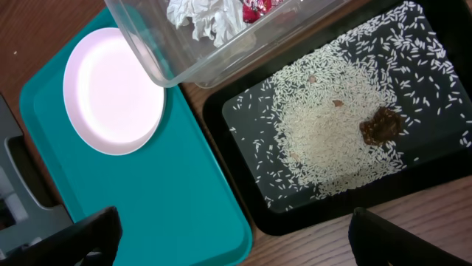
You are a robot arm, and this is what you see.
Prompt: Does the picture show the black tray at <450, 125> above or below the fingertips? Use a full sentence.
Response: The black tray at <450, 125> appears above the fingertips in the picture.

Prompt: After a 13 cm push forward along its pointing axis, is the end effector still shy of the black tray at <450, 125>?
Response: Yes.

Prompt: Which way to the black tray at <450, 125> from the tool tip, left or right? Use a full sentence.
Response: Relative to the gripper, the black tray at <450, 125> is on the right.

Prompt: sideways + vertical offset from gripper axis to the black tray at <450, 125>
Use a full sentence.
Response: Aligning the claw with the black tray at <450, 125> in the gripper's own frame takes 22.5 cm right and 2.6 cm down.

